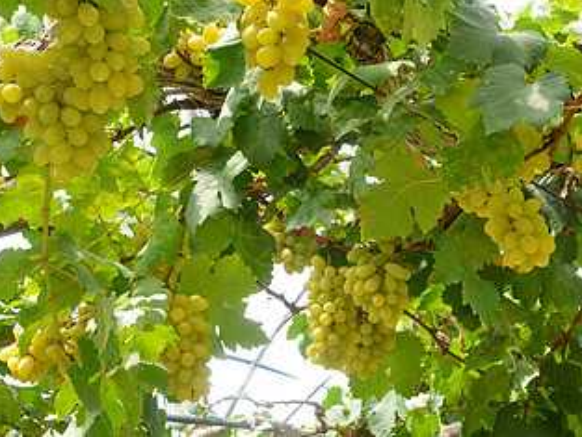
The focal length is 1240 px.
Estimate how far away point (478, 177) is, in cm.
149.0
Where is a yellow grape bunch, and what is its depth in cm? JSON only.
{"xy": [73, 79], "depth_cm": 133.6}
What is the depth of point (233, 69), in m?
1.599
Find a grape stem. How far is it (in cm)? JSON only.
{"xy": [45, 240], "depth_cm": 150.0}
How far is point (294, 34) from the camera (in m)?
1.382
